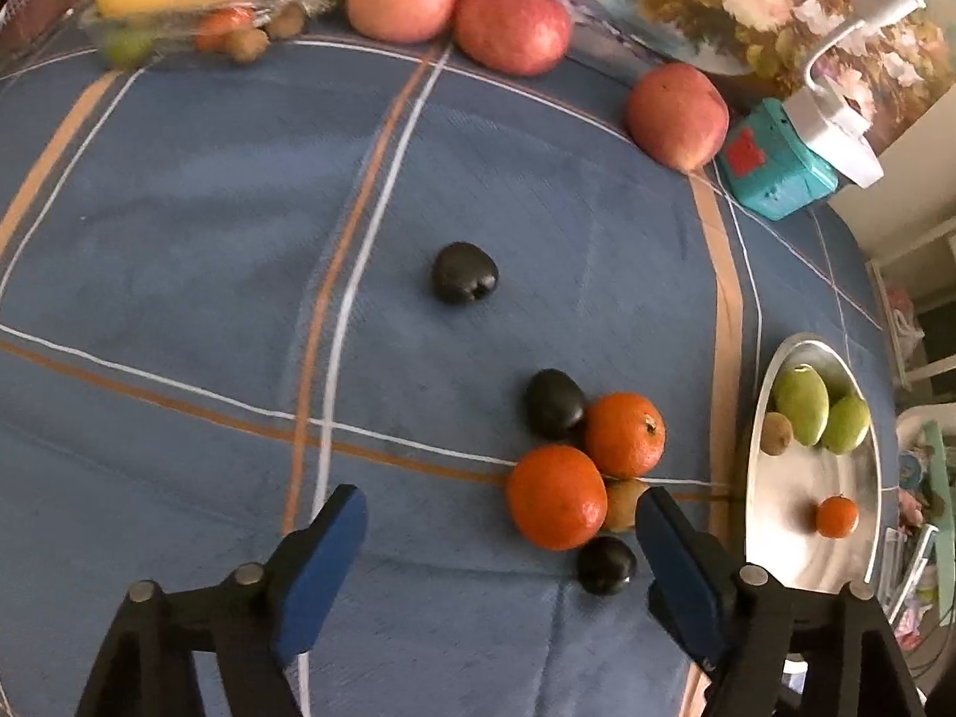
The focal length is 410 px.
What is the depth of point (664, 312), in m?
0.20
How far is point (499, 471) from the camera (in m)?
0.15
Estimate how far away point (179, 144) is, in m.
0.13
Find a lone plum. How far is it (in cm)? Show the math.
Position in the image: (465, 273)
Edge pixels: (431, 282), (494, 262)
Size in the image = √((494 - 431)² + (282 - 262)²) = 66 px
Real size ≈ 2.6 cm
Depth = focal length × real size / size in the image = 410 × 2.6 / 66 = 16.2 cm
